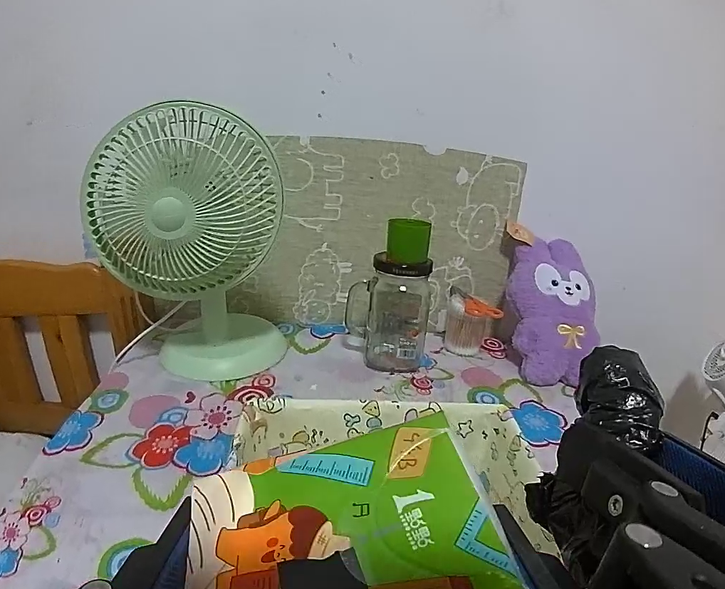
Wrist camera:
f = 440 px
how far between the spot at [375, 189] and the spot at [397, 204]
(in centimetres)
3.8
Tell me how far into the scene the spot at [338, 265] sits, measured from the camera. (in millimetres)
646
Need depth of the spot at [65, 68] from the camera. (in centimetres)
51.3
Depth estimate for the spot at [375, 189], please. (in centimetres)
61.3
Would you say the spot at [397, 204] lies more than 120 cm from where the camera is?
No
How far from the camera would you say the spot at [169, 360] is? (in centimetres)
51.2
